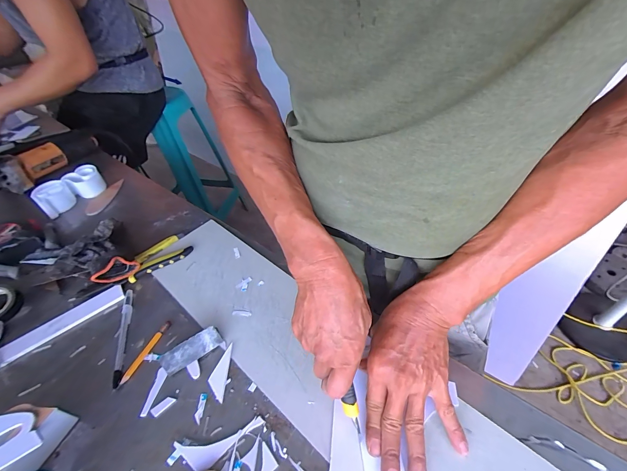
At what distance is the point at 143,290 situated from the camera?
0.500 meters

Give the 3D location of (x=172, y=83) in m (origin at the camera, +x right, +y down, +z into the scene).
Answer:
(-0.922, -1.000, 2.065)

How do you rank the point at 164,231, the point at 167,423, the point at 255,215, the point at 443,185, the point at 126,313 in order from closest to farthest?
the point at 443,185 < the point at 167,423 < the point at 126,313 < the point at 164,231 < the point at 255,215

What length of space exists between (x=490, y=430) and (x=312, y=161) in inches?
13.27

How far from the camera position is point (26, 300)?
50.3 cm

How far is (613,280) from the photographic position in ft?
3.737

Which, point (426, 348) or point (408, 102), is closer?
point (408, 102)

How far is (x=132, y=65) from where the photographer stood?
3.444ft

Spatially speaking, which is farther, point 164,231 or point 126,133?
point 126,133

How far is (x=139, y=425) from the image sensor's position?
36.0 cm

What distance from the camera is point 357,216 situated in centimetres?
31.2

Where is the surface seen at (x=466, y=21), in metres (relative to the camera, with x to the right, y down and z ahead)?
(0.080, -0.111, 0.155)

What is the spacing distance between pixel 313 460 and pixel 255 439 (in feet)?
0.218

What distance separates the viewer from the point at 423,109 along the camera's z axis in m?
0.209

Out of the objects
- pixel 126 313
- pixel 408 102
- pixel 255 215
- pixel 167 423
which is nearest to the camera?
pixel 408 102

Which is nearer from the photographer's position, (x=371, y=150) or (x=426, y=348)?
(x=371, y=150)

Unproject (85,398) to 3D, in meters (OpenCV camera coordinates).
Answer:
(-0.275, 0.197, 0.388)

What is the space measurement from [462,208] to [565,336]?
1.229 m

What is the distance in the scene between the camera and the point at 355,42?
19.4 centimetres

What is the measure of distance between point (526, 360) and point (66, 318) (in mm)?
1200

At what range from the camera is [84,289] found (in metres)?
0.505

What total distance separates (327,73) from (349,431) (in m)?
0.344

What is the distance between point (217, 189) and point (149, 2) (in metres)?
1.496
